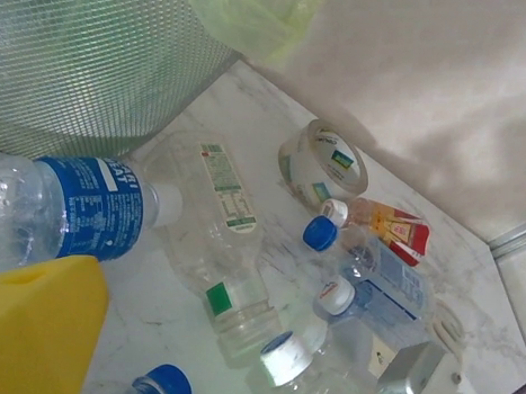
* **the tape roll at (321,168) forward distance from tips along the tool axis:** 33 cm.
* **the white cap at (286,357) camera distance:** 27 cm.
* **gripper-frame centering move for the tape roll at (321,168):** 1 cm to the left / 18 cm down.
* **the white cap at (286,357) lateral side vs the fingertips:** Left.
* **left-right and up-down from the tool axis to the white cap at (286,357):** 2 cm to the left / 17 cm down.
